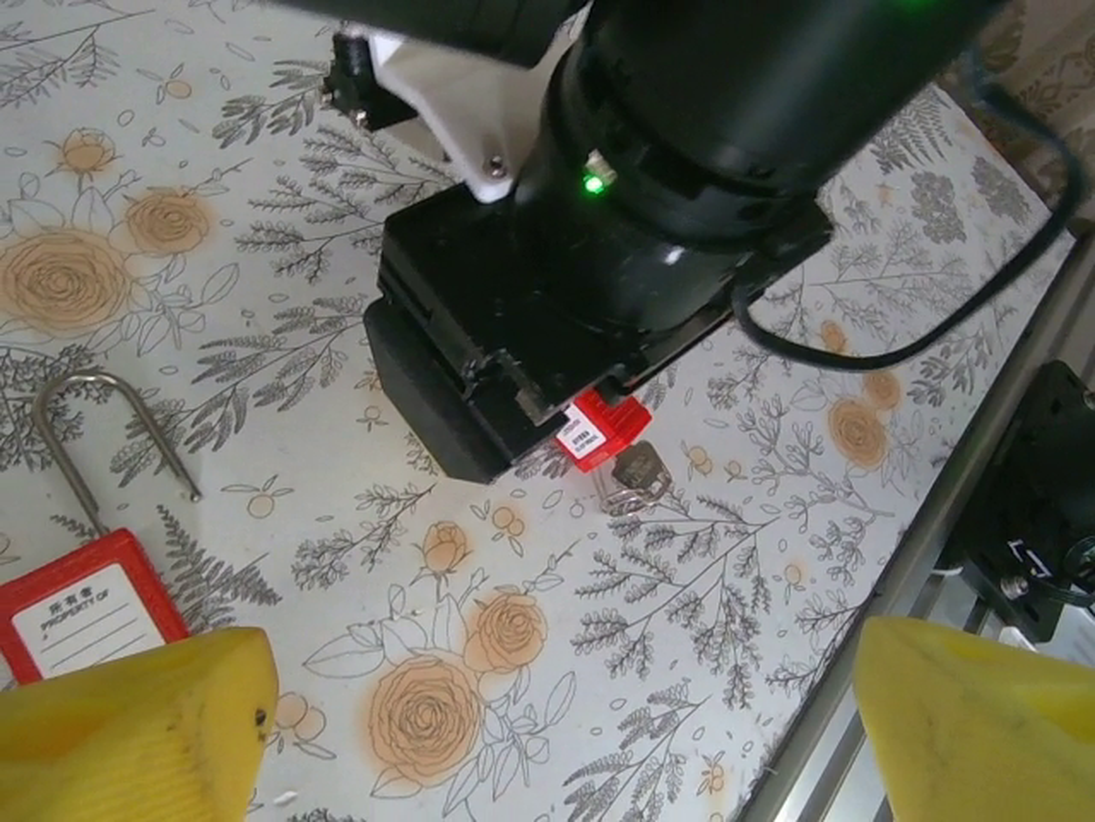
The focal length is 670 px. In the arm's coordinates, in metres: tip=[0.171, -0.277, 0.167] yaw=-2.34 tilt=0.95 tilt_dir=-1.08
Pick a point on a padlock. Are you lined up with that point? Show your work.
Padlock: at (96, 607)
Spot straight below the gripper: (384, 695)
Offset right in the image ~ -0.085 m
Offset up in the image ~ 0.021 m
Image right, in the arm's axes = (cos(yaw), sin(yaw)) = (cos(-2.34), sin(-2.34)) = (-0.696, -0.718)
Image up, in the arm's axes = (-sin(yaw), cos(yaw)) = (0.718, -0.696)
Move = offset right * image right + offset up * image up = -0.085 * (-0.696, -0.718) + 0.021 * (0.718, -0.696) = (0.074, 0.046) m
New position = tip + move = (0.171, -0.277) + (0.074, 0.046) = (0.245, -0.231) m
Distance to move = sqrt(0.074**2 + 0.046**2) = 0.087 m
Lined up (within 0.02 m)? 0.087 >= 0.02, so no
